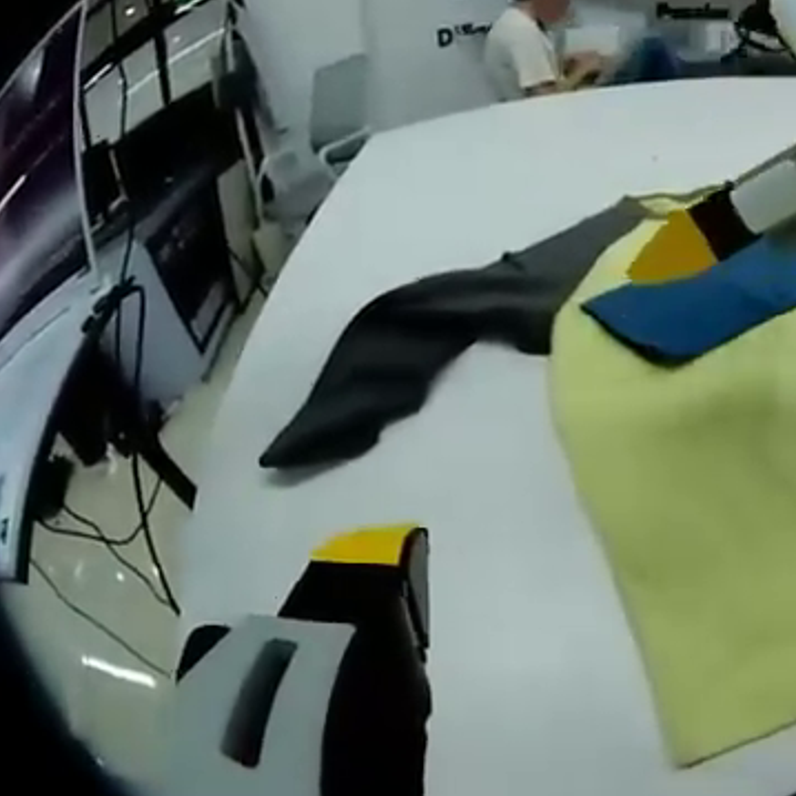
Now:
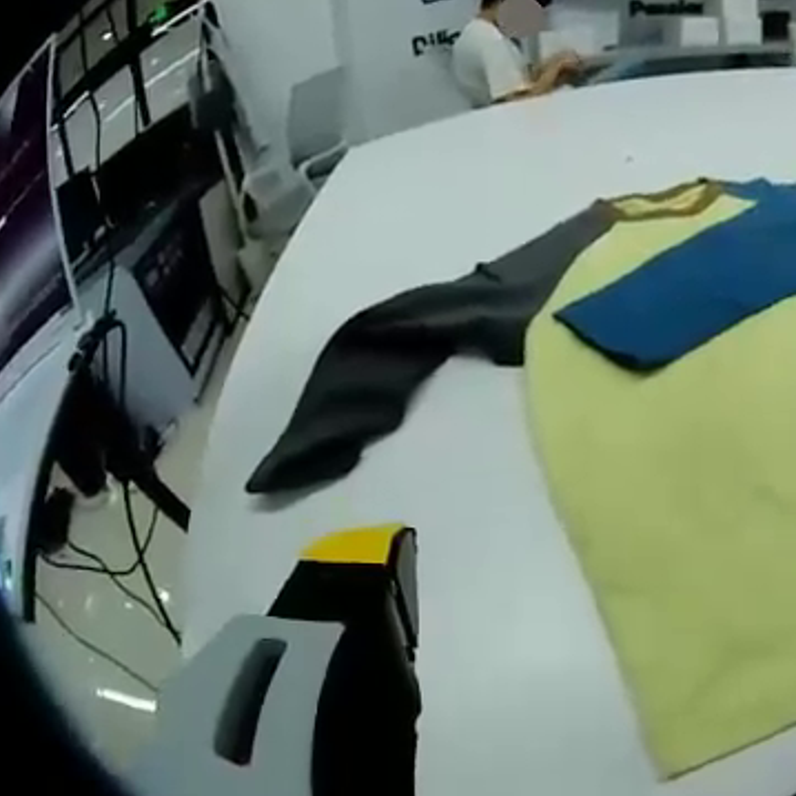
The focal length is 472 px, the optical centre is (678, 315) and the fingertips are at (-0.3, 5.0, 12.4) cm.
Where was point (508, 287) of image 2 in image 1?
[534, 277]
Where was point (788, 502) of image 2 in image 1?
out of view
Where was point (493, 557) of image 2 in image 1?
[513, 542]
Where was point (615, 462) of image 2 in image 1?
[638, 452]
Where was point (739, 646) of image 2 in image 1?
[755, 638]
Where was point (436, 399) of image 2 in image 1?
[458, 383]
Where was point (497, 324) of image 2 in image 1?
[523, 313]
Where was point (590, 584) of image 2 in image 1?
[612, 571]
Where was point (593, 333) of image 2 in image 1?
[619, 326]
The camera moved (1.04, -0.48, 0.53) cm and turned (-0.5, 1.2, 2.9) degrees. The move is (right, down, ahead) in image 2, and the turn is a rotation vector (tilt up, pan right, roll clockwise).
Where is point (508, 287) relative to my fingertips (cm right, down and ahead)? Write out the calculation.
Same point in image 1: (534, 277)
Lens distortion: too large to triangulate
Depth by eye ≈ 34.6 cm
Right of the camera ≈ -13.0 cm
Down from the camera ≈ -2.2 cm
From the fingertips = (right, down, depth) − fingertips = (-13.0, -2.2, 34.6) − (-0.3, 5.0, 12.4) = (-12.7, -7.2, 22.2) cm
Would the fingertips close on that exact spot? no
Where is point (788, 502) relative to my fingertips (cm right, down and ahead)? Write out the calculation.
Same point in image 1: out of view, so can't triangulate
Depth by eye ≈ 20.7 cm
Right of the camera ≈ 5.2 cm
Down from the camera ≈ 8.9 cm
From the fingertips = (right, down, depth) − fingertips = (5.2, 8.9, 20.7) − (-0.3, 5.0, 12.4) = (5.5, 3.9, 8.3) cm
Would the fingertips close on that exact spot? no
